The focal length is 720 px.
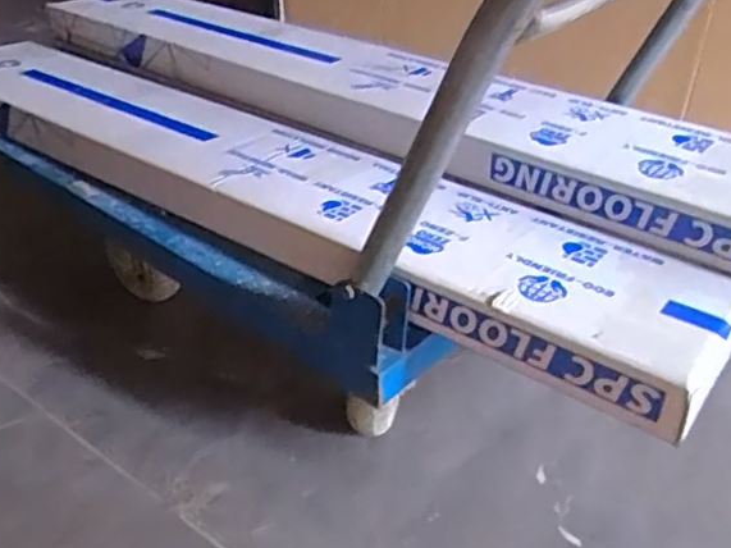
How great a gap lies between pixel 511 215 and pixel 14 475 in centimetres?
59.5

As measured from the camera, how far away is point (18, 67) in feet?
3.736

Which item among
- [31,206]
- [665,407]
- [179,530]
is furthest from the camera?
[31,206]

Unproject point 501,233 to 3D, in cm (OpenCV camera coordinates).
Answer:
(13.6, -4.0, 71.4)

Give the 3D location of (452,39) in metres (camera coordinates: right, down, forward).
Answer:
(0.189, -0.506, 1.547)

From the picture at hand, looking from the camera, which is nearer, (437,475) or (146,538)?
(146,538)

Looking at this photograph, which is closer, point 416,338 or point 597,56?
point 416,338

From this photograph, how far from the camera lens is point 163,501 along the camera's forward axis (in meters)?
0.779

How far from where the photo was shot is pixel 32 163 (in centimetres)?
98.7

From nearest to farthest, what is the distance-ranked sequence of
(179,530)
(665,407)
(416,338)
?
1. (665,407)
2. (416,338)
3. (179,530)

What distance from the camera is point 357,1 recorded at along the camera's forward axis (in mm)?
1701

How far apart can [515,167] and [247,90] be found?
424mm

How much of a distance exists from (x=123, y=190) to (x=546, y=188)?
0.505 m

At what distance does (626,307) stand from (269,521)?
1.403 ft

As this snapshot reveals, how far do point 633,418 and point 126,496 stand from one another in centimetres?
52.8

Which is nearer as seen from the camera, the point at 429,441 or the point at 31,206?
the point at 429,441

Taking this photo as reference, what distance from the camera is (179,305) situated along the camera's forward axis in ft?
3.358

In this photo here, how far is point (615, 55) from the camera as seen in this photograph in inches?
33.51

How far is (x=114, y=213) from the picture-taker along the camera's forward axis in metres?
0.893

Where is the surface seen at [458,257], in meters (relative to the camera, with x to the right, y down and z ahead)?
(0.091, -0.015, 0.692)

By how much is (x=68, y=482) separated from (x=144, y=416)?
0.372 feet

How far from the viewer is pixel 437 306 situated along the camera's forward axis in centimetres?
65.1

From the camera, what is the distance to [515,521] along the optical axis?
77.5cm
